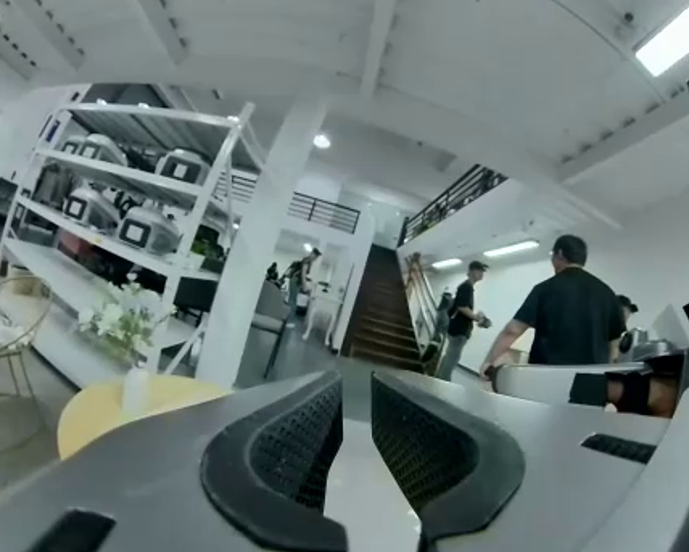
| distance to the spot at 353,382 minus distance to the spot at 495,169 | 0.60 metres. |
| farther target (the spot at 274,314, the spot at 176,327) | The spot at 274,314. |
| the spot at 200,370 camera distance | 1.43 metres. |
